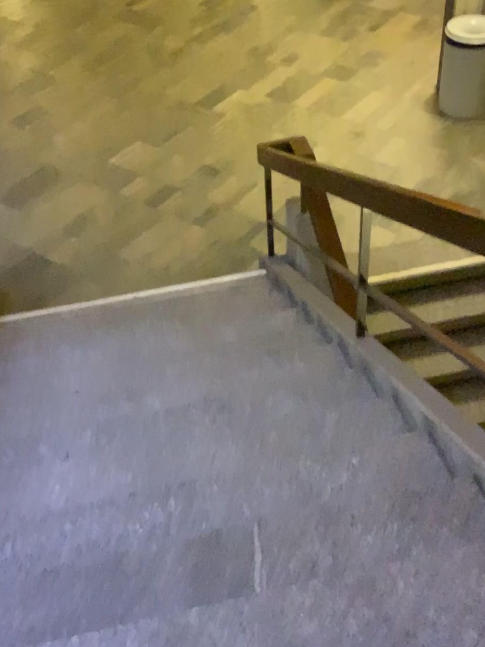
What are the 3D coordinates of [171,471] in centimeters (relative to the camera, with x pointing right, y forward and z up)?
(-25, 298, -52)

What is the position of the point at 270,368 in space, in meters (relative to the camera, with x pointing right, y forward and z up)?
(0.13, 3.81, -0.20)

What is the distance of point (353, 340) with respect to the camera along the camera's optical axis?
3950 mm

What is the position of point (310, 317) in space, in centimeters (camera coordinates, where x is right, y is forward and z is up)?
(36, 443, 4)

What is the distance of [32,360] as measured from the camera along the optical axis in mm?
4373

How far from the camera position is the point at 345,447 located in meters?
2.97

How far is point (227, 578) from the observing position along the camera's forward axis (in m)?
2.35

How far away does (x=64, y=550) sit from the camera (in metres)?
2.59

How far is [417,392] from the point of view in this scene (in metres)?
3.05

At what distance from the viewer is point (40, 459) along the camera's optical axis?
3240 mm

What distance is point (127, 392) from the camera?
148 inches

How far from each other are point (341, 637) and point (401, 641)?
142 millimetres

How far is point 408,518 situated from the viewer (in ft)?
8.20
